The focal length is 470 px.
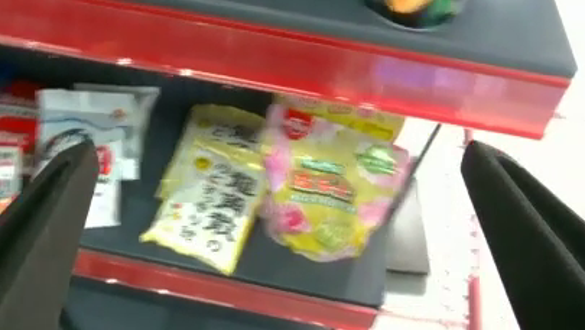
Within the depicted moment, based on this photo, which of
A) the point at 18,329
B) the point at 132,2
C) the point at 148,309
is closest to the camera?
the point at 18,329

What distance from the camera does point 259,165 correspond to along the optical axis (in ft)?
2.345

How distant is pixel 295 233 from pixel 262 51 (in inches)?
14.88

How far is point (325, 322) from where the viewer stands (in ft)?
2.157

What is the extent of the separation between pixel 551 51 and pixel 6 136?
675mm

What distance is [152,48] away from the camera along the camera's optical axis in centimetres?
30.2

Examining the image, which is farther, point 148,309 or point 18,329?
point 148,309

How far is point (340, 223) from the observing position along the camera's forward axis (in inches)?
24.04

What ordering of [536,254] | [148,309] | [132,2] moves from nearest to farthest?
[536,254] → [132,2] → [148,309]

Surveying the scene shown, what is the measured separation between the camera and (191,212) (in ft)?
2.138

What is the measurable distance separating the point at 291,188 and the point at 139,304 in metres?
0.576

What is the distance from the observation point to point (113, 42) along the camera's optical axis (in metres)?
0.302

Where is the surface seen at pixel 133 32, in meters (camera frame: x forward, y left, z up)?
(0.298, 0.104, 0.086)

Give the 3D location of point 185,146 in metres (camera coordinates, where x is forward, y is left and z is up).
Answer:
(0.720, 0.167, 0.028)

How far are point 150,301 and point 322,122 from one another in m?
0.652

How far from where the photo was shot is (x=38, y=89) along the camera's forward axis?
0.773 m

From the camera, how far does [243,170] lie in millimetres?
705

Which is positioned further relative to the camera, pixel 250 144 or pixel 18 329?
pixel 250 144

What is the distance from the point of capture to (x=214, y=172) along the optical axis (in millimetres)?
692

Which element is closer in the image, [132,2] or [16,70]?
[132,2]

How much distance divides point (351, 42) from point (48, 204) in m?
0.239

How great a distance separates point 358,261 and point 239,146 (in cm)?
24.6

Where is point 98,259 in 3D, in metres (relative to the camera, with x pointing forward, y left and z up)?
(0.634, 0.272, -0.133)
